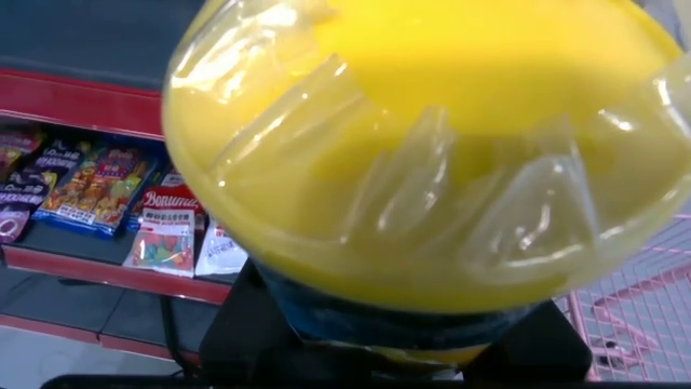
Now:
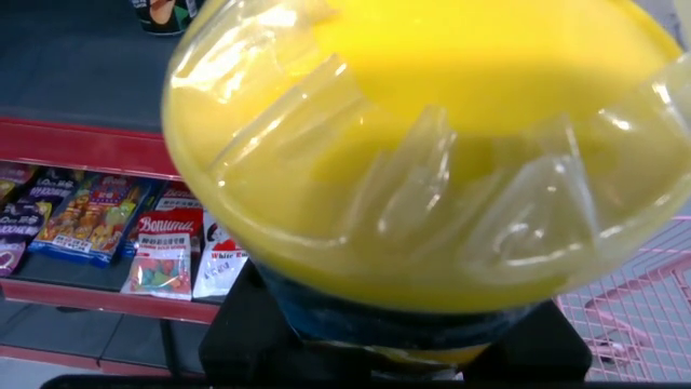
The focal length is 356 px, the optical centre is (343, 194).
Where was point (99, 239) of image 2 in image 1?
[103, 211]
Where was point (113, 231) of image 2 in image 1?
[118, 204]
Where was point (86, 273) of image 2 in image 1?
[89, 245]
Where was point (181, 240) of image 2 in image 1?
[186, 216]
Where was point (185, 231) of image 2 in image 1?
[189, 208]
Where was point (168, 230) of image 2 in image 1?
[173, 206]
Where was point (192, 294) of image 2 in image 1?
[194, 271]
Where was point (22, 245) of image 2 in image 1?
[26, 214]
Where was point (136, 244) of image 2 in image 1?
[140, 219]
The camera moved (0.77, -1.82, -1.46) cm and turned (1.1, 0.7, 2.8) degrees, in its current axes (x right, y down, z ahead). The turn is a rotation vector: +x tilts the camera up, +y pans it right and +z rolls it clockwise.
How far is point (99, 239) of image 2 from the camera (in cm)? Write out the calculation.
Same point in image 1: (103, 211)
Lens distortion: small
Corrected for the turn = (103, 211) rotated by (-1.1, -0.7, -2.8) degrees = (98, 230)
Shift in y = 230 - 239 = -9 px, too small to triangulate
Estimated depth ~ 67.4 cm
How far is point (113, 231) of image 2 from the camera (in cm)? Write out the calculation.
Same point in image 1: (118, 204)
Lens distortion: small
Corrected for the turn = (118, 204) rotated by (-1.1, -0.7, -2.8) degrees = (113, 222)
Shift in y = 222 - 231 = -9 px, too small to triangulate
Estimated depth ~ 68.6 cm
